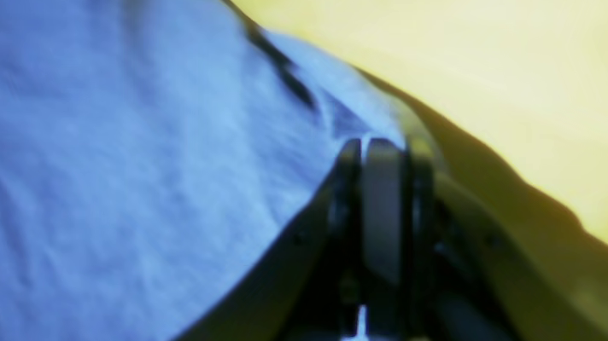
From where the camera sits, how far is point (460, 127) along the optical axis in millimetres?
150

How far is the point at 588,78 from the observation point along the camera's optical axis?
0.417ft

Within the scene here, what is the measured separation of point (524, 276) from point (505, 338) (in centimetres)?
1.2

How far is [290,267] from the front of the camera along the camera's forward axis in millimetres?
79

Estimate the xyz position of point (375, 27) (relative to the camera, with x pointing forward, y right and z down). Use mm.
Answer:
(180, 28, -55)

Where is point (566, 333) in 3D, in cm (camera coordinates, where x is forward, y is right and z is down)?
(5.7, 3.5, 2.2)

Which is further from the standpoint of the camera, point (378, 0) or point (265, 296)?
point (378, 0)

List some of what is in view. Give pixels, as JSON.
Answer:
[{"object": "t-shirt", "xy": [66, 182]}]

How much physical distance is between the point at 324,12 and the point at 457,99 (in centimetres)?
7.4

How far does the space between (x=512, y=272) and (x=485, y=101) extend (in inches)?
3.52

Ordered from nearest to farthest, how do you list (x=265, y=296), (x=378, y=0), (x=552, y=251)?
(x=265, y=296), (x=552, y=251), (x=378, y=0)

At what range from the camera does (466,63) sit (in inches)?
6.02

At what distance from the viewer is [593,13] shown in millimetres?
130

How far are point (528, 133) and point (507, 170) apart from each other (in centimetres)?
1.3

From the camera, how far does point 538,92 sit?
0.445 ft

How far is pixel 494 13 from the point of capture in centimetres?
15.0

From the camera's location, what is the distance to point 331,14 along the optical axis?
0.195m

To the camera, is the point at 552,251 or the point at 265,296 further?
the point at 552,251
